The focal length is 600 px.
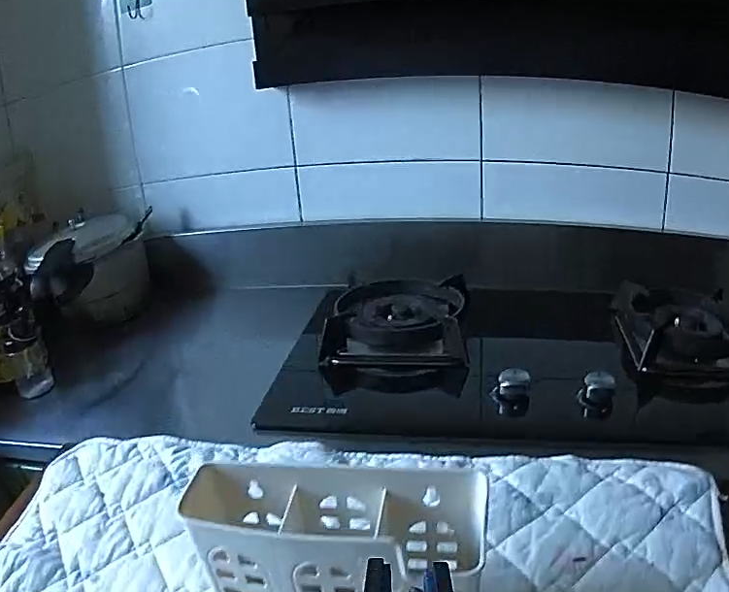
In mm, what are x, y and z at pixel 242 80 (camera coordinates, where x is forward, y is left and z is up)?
(1035, 222, 403)

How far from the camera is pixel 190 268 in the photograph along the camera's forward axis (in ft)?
3.83

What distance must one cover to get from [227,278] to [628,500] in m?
0.87

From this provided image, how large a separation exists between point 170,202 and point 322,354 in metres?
0.54

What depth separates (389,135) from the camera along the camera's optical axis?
1.03 meters

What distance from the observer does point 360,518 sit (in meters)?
0.39

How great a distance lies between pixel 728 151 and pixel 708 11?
0.27 meters

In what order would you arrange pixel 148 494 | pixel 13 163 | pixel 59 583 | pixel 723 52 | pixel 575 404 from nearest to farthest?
pixel 59 583, pixel 148 494, pixel 575 404, pixel 723 52, pixel 13 163

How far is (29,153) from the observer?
1.17 metres

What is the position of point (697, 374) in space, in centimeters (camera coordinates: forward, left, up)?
(73.1, -45.8, -8.9)

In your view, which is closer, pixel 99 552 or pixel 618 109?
pixel 99 552

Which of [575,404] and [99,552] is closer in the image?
[99,552]

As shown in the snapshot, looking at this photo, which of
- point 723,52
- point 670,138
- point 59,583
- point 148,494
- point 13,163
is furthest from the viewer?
point 13,163

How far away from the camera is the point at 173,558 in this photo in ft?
1.62

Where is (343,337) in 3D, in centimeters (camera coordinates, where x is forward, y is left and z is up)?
(85.8, 3.0, -5.9)

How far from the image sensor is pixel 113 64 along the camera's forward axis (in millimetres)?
1059

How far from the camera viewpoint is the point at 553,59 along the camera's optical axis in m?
0.86

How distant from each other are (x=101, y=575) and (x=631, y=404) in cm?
64.2

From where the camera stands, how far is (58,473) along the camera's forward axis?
0.63 metres

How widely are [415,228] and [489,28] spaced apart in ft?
1.24

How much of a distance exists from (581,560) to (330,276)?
0.77 m

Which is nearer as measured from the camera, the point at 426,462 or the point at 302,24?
the point at 426,462

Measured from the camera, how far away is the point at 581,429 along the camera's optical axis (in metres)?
0.66
